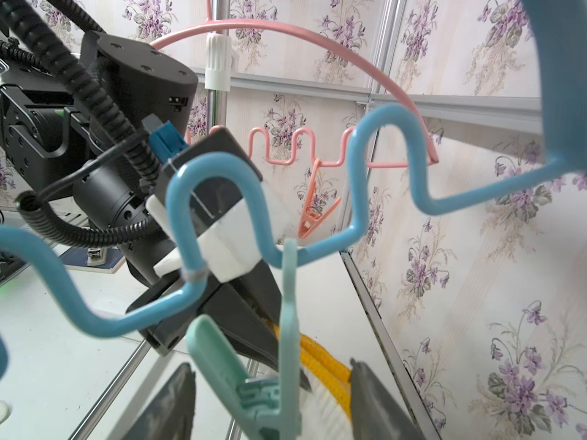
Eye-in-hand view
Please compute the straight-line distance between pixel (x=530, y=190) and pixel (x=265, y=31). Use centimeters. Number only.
60.1
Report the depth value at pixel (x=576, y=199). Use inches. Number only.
12.1
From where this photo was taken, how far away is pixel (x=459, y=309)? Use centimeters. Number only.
43.2
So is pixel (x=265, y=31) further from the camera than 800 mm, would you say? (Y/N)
N
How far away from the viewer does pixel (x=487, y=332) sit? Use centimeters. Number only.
38.3
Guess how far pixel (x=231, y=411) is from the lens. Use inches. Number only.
4.0
